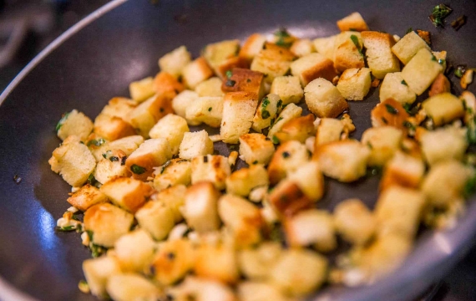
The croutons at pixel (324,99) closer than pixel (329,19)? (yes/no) yes
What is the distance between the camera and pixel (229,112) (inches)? Approximately 10.1 inches.
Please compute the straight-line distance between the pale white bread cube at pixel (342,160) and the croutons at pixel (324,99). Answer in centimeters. My estimate is 3.8 centimeters.
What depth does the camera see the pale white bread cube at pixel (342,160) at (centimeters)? The pale white bread cube at pixel (342,160) sits about 21.9 centimeters away.
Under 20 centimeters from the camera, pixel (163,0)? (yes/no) no
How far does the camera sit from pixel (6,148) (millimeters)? It's 267 millimeters away.
